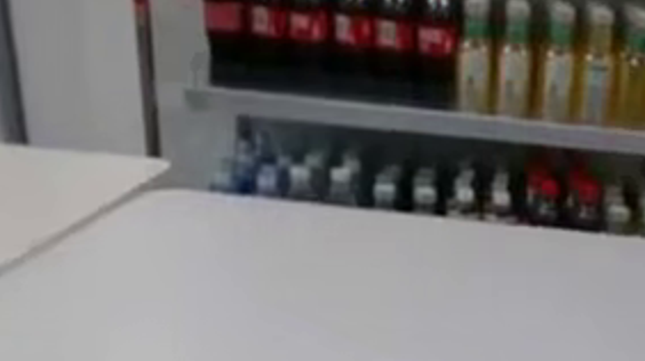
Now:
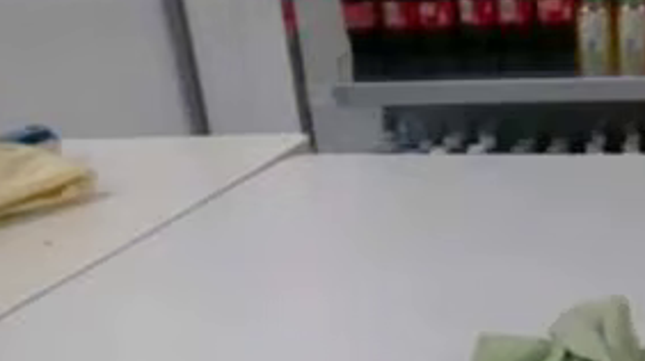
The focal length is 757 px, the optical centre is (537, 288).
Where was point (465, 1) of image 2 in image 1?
[342, 18]
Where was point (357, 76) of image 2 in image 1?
[214, 80]
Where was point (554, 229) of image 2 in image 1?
[467, 319]
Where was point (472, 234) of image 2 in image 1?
[378, 318]
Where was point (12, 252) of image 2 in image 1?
out of view
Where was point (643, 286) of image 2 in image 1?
out of view
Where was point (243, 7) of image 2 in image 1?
out of view
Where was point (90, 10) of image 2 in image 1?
out of view
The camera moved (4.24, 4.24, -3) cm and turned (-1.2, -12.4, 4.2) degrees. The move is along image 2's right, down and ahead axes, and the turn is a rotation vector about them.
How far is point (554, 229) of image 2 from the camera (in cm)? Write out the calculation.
Same point in image 1: (467, 319)
Lens distortion: small
With the camera's turn undone = (467, 319) rotated by (1.2, 12.4, -4.2) degrees = (633, 302)
Shift in x = 633 − 554 = 79 px
Pixels from centre = 633 − 537 = 96 px
Depth = (focal length × move right − pixels from centre × move ahead) ÷ shift = (757 × 4.24 − 96 × (-3)) ÷ 79 = (3209.68 − (-288)) ÷ 79 = 3497.68 ÷ 79 = 44.3 cm
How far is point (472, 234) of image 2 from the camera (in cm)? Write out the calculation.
Same point in image 1: (378, 318)
Lens distortion: small
With the camera's turn undone = (378, 318) rotated by (1.2, 12.4, -4.2) degrees = (546, 307)
Shift in x = 546 − 472 = 74 px
Pixels from centre = 546 − 537 = 9 px
Depth = (focal length × move right − pixels from centre × move ahead) ÷ shift = (757 × 4.24 − 9 × (-3)) ÷ 74 = (3209.68 − (-27)) ÷ 74 = 3236.68 ÷ 74 = 43.7 cm
